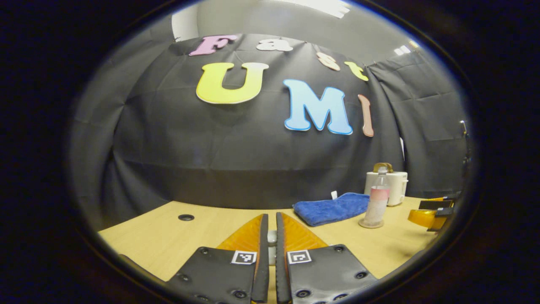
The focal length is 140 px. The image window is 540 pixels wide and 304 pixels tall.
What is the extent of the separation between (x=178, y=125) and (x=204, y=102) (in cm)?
16.6

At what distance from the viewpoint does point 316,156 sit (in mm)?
596

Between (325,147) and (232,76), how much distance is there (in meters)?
0.625

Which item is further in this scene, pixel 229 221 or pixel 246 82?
pixel 246 82

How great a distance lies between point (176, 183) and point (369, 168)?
1.038 metres

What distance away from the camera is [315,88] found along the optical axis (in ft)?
2.084

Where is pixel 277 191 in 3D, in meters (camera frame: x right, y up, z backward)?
(0.039, -0.175, -0.559)

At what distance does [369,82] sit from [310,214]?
1282mm

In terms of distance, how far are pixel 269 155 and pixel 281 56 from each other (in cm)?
73.4

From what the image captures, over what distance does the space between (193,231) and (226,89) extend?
655mm

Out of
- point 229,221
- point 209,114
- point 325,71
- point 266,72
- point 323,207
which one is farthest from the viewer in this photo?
point 325,71

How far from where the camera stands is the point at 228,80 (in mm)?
557

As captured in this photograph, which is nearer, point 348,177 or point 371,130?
point 348,177

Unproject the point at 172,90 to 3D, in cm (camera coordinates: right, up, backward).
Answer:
(-49.6, 38.1, -49.0)

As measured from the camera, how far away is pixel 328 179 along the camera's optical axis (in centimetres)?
60.0

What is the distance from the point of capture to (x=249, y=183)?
0.541 meters

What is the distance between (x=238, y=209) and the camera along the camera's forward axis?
1.742ft

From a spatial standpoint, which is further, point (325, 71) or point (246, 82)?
point (325, 71)

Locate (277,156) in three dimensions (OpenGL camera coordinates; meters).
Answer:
(0.038, -0.006, -0.566)

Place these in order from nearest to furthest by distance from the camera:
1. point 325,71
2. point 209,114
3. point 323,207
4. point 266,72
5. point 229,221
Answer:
point 229,221
point 323,207
point 209,114
point 266,72
point 325,71

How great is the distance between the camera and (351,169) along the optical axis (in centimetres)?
62.4

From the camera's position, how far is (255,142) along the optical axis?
55.5 cm

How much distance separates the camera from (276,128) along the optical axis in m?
0.578
